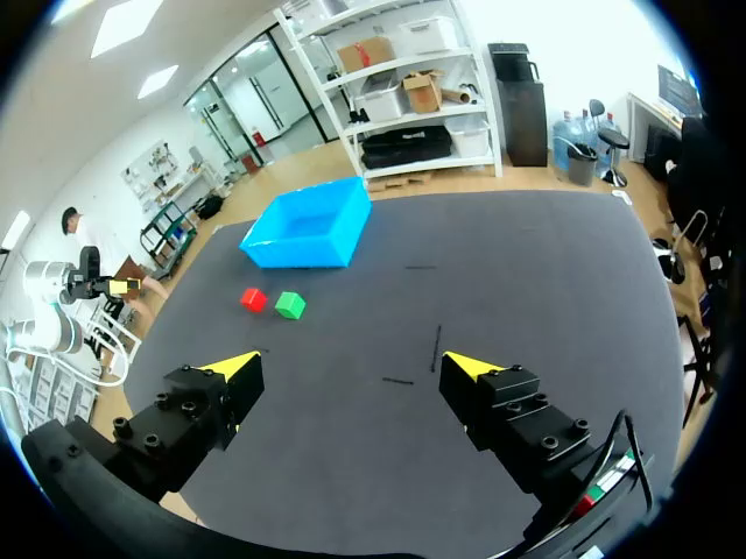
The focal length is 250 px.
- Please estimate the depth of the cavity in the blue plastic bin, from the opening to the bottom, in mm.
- approximately 72 millimeters
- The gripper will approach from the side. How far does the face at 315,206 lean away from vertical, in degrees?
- approximately 6°
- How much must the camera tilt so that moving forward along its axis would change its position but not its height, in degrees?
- approximately 46°
